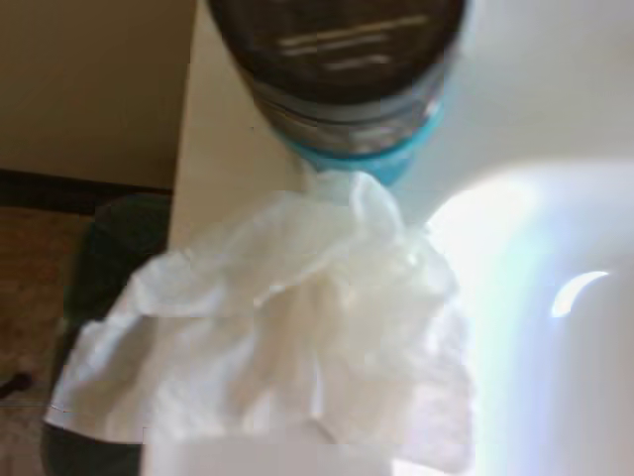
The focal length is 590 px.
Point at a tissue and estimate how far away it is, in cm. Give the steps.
Position in the image: (287, 318)
Opposite edges: (258, 433), (277, 195)
Apparent span = √((277 − 258)² + (433 − 195)²) = 239 px
Physical span ≈ 10.1 cm
Distance = focal length × physical span / apparent span = 590 × 10.1 / 239 = 24.9 cm
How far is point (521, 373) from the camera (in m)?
0.304
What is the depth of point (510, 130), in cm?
27.9
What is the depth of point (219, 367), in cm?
24.7
